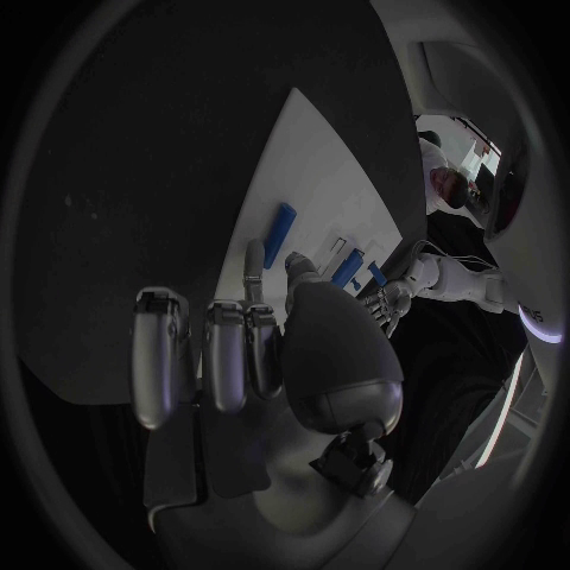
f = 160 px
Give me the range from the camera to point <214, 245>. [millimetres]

128 mm

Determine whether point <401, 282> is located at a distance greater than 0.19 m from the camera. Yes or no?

Yes

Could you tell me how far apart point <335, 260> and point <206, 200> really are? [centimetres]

16.4 cm

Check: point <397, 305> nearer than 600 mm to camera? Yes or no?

Yes

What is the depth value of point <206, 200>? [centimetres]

10.2 cm

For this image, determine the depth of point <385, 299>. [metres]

0.401 m

